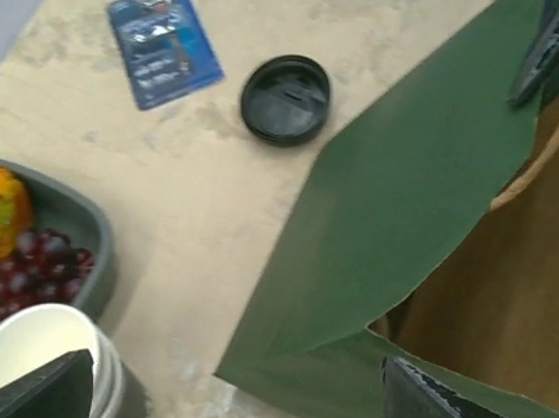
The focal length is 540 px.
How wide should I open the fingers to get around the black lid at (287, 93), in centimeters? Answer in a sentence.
The span of the black lid at (287, 93) from edge to edge is 8.9 cm.
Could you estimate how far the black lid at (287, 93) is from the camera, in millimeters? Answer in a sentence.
The camera sees the black lid at (287, 93) at a depth of 552 mm.
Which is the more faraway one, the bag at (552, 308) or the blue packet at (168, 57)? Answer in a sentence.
Seen from the camera, of the bag at (552, 308) and the blue packet at (168, 57) the further one is the blue packet.
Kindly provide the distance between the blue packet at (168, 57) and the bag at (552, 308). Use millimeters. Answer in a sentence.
Taking depth into account, the blue packet at (168, 57) and the bag at (552, 308) are 519 mm apart.
